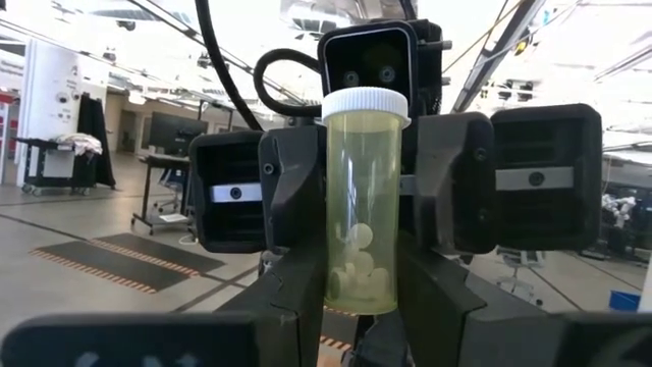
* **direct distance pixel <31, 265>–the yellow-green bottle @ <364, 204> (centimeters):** 400
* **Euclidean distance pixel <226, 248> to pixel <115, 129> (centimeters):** 694
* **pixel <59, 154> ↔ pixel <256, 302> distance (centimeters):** 654
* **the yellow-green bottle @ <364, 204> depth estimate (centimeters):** 9
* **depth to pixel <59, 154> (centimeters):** 507
